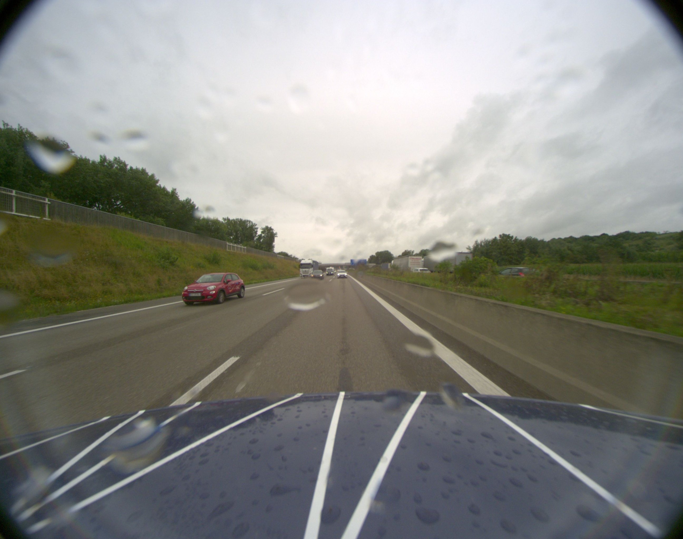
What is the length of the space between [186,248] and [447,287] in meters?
37.3

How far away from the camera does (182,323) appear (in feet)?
26.7

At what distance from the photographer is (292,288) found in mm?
23004

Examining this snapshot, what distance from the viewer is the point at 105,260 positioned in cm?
1955

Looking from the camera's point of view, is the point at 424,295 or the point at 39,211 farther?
the point at 39,211

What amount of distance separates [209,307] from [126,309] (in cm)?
458

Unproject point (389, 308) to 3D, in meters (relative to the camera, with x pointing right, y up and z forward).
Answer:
(1.88, -1.48, 9.76)

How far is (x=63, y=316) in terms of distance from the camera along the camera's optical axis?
1067 cm

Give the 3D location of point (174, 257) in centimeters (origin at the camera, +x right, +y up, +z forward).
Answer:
(-1874, 161, 2664)

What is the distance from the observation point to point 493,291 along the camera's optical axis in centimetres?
673

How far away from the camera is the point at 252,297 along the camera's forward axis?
1550 cm

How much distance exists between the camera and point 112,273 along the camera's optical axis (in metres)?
18.8

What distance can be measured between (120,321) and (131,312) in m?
2.48

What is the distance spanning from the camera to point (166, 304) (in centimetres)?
1352

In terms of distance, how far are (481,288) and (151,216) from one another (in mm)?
66438

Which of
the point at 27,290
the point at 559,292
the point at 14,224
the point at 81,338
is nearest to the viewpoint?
the point at 559,292

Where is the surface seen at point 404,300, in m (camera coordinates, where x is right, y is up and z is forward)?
(2.42, -1.10, 9.35)

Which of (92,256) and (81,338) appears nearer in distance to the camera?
(81,338)

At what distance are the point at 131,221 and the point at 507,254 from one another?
290 ft

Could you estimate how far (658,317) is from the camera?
3266 millimetres

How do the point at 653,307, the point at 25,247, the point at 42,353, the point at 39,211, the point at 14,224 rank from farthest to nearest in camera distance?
1. the point at 39,211
2. the point at 14,224
3. the point at 25,247
4. the point at 42,353
5. the point at 653,307

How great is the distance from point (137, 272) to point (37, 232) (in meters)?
6.37

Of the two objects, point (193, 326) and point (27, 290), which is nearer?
point (193, 326)
